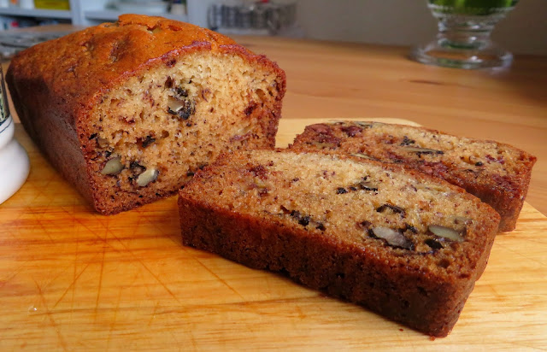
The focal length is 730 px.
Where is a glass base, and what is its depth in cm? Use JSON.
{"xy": [461, 56], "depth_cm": 52.2}
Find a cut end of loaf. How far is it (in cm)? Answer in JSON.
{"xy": [178, 125], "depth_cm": 30.3}
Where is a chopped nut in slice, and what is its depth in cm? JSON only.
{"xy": [392, 237], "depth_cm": 24.7}
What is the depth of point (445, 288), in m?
0.229
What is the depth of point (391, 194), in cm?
26.6
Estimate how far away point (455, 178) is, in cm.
28.0
